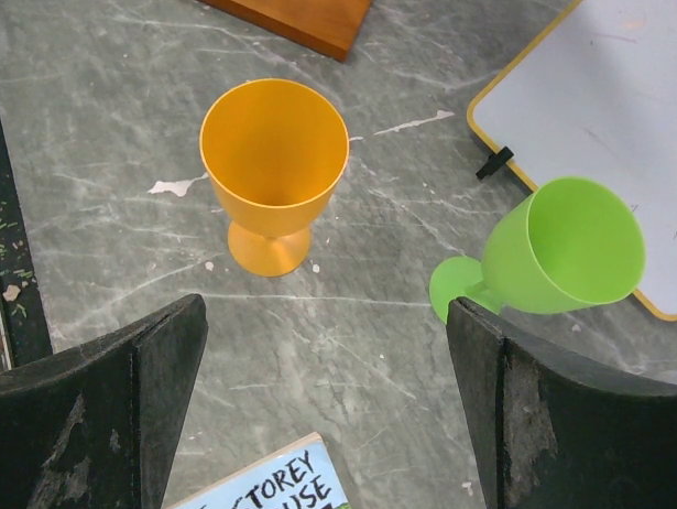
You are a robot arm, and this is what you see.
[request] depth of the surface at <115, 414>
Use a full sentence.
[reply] Looking through the camera, the surface at <115, 414> is about 3.4 inches away.
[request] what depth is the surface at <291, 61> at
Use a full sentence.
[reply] The range from the camera to the surface at <291, 61> is 18.0 inches.
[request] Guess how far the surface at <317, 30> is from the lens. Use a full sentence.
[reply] The image puts the surface at <317, 30> at a depth of 17.8 inches.
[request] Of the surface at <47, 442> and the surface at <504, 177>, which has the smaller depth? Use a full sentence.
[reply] Of the surface at <47, 442> and the surface at <504, 177>, the one in front from the camera's view is the surface at <47, 442>.
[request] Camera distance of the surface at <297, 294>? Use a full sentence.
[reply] The camera's distance to the surface at <297, 294> comes out to 15.2 inches.
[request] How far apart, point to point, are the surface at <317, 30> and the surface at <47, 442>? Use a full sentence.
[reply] The distance from the surface at <317, 30> to the surface at <47, 442> is 18.4 inches.
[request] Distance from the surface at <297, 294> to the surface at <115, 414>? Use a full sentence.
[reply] The vector from the surface at <115, 414> to the surface at <297, 294> has a length of 11.8 inches.
